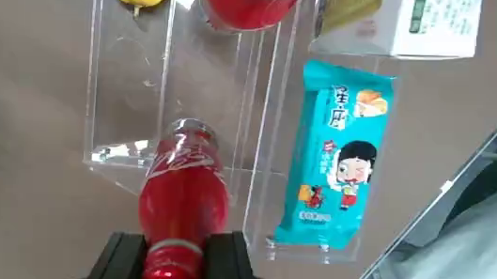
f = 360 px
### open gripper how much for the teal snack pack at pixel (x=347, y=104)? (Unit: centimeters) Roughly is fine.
My estimate is 5 cm.

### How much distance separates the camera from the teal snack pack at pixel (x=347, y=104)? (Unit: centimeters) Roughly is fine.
I'd say 21 cm.

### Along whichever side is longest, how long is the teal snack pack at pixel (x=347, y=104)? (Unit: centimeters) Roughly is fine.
12 cm, roughly.

